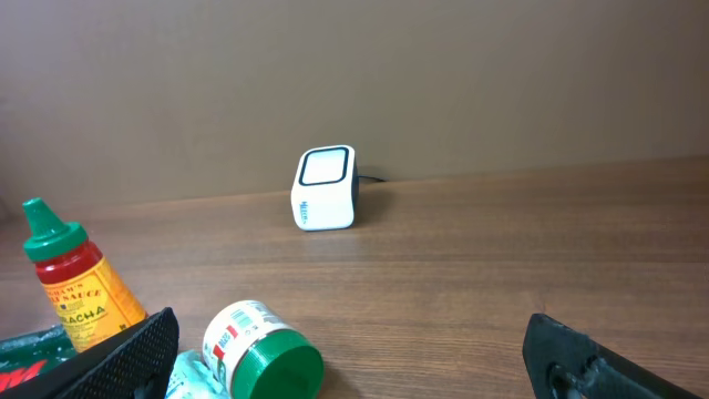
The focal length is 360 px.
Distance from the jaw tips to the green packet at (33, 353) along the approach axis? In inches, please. That'd be 7.4 inches.
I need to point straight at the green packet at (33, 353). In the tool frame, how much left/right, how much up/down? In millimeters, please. It's 322 millimeters to the left and 221 millimeters down.
